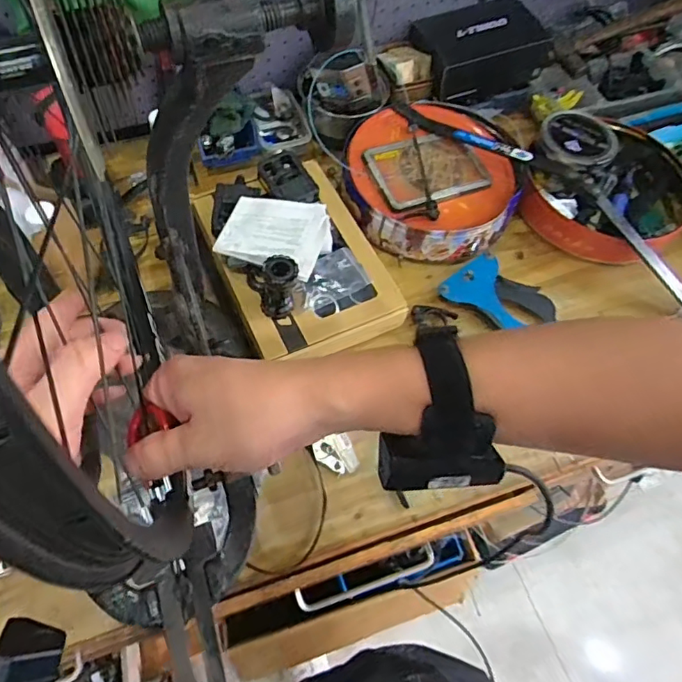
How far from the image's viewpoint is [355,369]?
279 mm

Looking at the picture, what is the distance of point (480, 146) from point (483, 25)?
23.8 cm

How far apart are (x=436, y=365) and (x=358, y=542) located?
1.592 ft

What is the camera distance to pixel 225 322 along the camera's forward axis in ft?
2.46

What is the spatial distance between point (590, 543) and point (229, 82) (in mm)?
1517

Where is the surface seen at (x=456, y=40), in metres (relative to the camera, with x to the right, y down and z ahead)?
(0.200, -0.531, 0.904)

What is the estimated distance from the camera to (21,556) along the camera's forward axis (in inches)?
5.37

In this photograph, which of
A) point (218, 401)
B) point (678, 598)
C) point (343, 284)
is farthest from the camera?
point (678, 598)

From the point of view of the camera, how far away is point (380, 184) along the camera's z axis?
83.0 centimetres

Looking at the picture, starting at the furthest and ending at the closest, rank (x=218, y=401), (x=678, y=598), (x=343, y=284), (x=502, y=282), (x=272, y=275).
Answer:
(x=678, y=598) → (x=502, y=282) → (x=343, y=284) → (x=272, y=275) → (x=218, y=401)

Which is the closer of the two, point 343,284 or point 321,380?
point 321,380

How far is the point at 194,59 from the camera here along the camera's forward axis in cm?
30.8

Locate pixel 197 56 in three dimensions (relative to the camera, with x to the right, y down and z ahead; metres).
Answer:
(-0.089, -0.177, 0.305)

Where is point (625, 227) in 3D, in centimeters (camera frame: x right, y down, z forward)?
(43.0, -17.9, 84.4)

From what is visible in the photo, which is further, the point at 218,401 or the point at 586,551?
the point at 586,551

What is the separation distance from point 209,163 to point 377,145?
29.1 cm

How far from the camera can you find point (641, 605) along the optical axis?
1.46 metres

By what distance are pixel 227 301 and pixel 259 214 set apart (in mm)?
149

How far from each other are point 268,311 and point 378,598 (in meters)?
0.50

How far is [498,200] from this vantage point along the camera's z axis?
2.945 feet

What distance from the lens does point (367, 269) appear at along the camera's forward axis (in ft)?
2.57

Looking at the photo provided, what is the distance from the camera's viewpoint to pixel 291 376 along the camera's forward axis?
0.912ft
